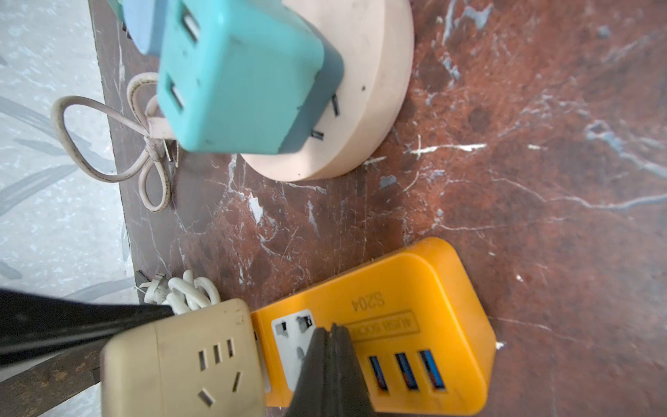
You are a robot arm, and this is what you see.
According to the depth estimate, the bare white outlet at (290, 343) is 112 millimetres from the camera.
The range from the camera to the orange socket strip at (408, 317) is 76 millimetres.
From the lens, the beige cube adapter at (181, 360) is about 100 millimetres away.
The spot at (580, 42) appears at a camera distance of 69 millimetres.
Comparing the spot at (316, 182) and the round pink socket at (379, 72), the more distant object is the spot at (316, 182).
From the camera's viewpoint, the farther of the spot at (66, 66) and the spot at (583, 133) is the spot at (66, 66).
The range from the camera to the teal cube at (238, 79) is 59 millimetres.
